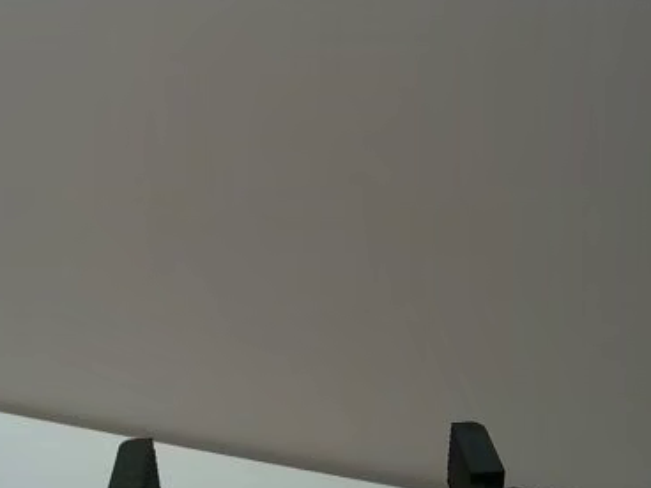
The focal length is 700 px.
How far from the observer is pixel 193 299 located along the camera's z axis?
16.61 inches

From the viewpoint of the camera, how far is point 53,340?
457 millimetres

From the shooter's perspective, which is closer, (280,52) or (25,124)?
(280,52)

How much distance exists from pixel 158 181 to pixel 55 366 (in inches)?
6.40

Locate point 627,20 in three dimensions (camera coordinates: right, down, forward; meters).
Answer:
(0.132, -0.098, 0.315)

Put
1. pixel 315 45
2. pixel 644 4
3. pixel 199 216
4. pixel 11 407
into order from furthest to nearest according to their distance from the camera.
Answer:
pixel 11 407
pixel 199 216
pixel 315 45
pixel 644 4

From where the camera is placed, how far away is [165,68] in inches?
14.73

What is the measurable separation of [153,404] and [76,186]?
152 mm

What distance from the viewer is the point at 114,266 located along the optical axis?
1.401 ft

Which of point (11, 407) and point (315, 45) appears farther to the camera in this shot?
point (11, 407)

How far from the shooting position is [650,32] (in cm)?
31.5

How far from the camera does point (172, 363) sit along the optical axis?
0.443 m

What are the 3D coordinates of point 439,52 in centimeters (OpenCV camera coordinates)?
(5.4, -9.1, 33.9)

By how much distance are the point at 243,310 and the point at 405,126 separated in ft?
0.481

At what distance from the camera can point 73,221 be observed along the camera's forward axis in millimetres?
424

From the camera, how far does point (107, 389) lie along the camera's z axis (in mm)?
463

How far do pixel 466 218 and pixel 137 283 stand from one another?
0.203 metres

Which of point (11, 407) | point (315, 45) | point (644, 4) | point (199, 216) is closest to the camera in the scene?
point (644, 4)

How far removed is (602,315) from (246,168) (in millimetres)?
202

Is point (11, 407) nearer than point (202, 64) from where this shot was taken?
No

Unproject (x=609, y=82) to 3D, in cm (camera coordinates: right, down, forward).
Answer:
(12.8, -7.3, 32.6)

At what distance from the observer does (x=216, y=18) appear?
1.176 ft

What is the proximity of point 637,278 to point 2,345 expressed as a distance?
0.399m
